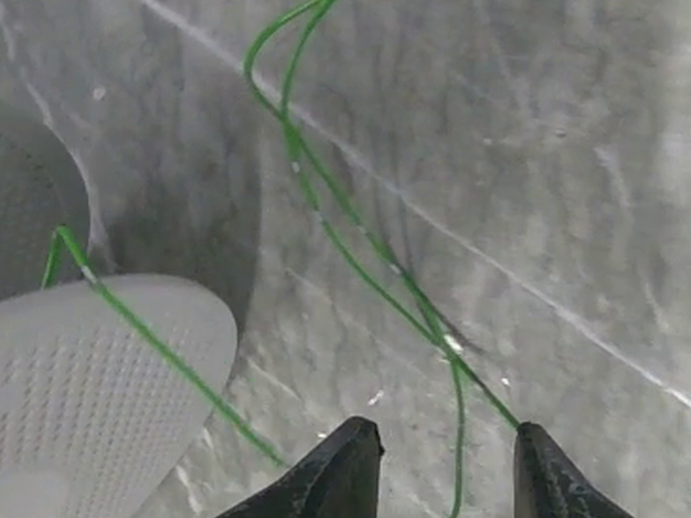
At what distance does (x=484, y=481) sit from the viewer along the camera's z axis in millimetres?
221

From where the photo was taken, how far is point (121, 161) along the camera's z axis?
0.867ft

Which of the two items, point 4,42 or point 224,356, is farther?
point 4,42

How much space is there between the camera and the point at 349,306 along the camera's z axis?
0.762 ft

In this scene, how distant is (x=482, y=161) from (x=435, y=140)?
14 mm

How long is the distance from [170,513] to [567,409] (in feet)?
0.507

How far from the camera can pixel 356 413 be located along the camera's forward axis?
0.239 m

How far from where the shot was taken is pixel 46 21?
10.51 inches

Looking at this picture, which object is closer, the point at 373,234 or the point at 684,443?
the point at 684,443

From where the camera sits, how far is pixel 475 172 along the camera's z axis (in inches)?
8.02

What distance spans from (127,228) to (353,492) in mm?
173

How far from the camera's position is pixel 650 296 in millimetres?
186

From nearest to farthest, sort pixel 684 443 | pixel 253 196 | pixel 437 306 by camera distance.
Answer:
pixel 684 443, pixel 437 306, pixel 253 196

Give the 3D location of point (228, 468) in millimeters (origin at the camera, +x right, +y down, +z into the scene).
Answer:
(-37, 69, 271)

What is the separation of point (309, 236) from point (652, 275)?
96mm

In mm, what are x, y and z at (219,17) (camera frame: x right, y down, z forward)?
(-32, -64, 234)

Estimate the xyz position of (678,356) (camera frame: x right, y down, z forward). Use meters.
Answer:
(0.080, 0.023, 0.185)

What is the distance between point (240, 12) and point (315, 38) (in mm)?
24

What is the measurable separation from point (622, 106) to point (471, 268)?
56 mm

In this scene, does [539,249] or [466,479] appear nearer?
[539,249]

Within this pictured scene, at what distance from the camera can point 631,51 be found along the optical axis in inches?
7.01

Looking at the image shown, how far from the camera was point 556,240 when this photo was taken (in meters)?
0.196

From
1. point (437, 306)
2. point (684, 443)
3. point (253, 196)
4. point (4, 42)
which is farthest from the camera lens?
point (4, 42)
